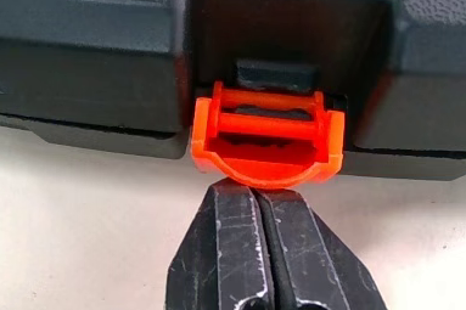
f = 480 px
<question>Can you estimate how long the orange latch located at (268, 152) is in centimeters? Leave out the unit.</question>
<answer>2.6</answer>
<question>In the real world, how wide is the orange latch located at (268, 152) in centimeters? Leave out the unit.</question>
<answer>1.7</answer>
